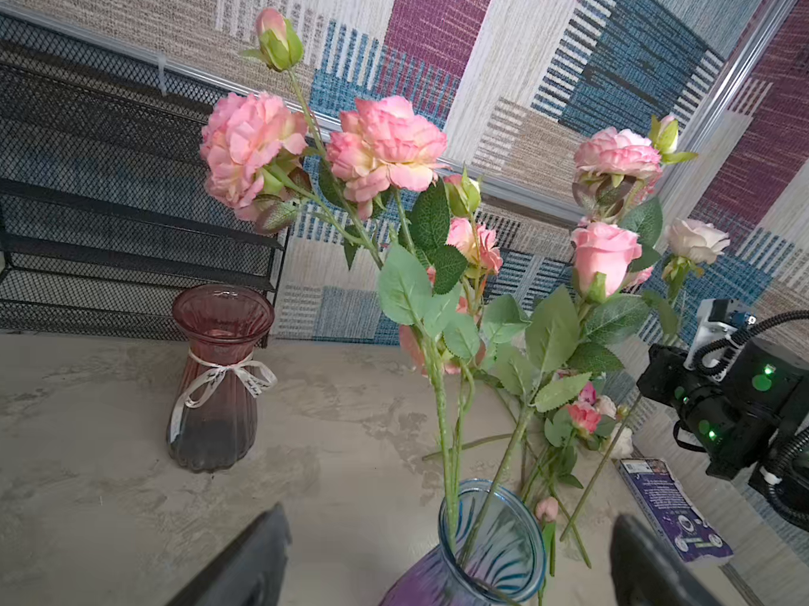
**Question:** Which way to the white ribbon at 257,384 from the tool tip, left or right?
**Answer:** Left.

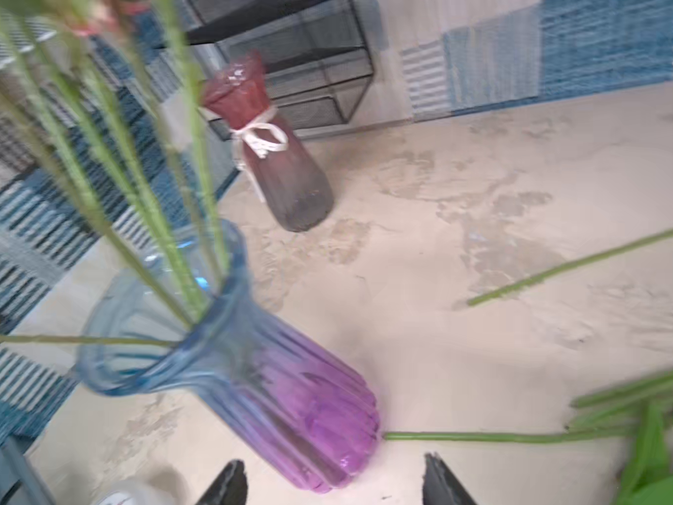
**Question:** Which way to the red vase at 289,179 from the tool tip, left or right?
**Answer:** Left.

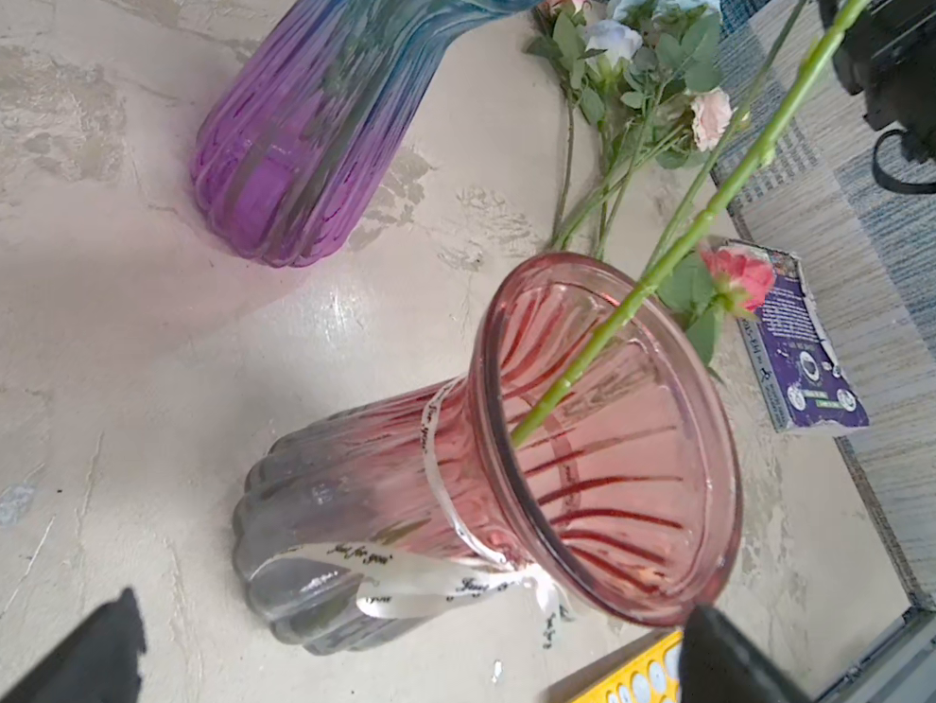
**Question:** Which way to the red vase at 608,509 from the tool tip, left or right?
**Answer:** Right.

